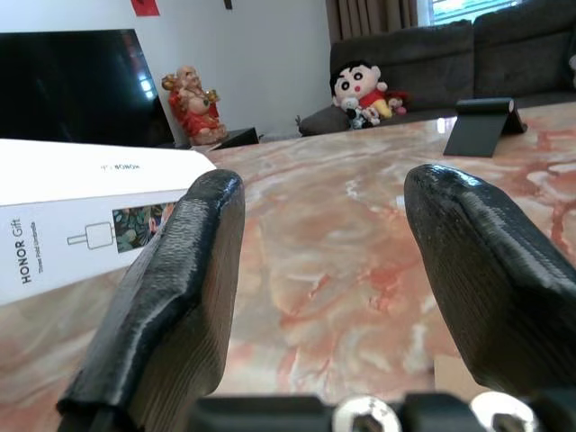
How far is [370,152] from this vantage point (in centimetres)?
58.8

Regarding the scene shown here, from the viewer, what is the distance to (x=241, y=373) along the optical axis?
230 mm

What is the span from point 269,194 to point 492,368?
0.461 meters

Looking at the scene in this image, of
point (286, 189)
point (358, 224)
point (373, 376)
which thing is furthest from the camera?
point (286, 189)

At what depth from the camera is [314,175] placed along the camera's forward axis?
54.8 cm

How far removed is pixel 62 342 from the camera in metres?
0.301

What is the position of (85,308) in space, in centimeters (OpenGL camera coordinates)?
(-19.1, -9.1, -34.7)

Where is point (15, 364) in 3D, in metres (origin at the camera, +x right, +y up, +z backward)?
(-0.212, -0.119, -0.286)

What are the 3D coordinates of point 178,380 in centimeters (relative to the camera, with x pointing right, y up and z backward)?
(-1.8, -2.8, -6.0)

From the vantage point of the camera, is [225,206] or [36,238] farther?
[36,238]

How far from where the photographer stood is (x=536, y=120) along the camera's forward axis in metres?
0.538

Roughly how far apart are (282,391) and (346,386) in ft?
0.121

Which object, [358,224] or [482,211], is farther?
[358,224]

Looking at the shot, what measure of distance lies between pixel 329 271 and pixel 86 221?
190 millimetres

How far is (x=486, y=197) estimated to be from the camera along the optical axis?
0.226 feet

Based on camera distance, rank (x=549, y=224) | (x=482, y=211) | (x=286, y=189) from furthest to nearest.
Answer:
(x=286, y=189)
(x=549, y=224)
(x=482, y=211)

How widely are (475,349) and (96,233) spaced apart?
0.833 ft

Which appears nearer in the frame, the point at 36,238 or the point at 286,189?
the point at 36,238

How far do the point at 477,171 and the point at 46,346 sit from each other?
0.472 m

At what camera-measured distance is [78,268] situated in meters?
0.247

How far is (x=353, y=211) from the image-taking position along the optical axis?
410mm

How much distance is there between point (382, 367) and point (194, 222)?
0.608ft

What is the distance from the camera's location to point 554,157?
416mm
